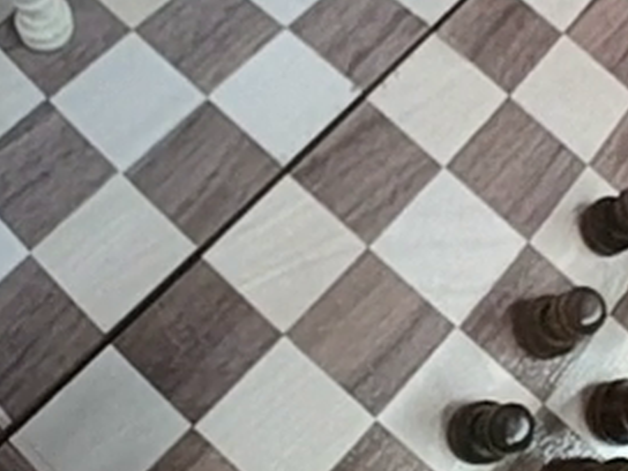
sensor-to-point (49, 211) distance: 7.4 inches
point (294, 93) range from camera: 8.0 inches
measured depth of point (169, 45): 8.1 inches
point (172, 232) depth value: 7.4 inches
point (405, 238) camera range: 7.7 inches
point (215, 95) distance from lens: 7.9 inches
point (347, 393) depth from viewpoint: 7.2 inches
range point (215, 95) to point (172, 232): 1.5 inches
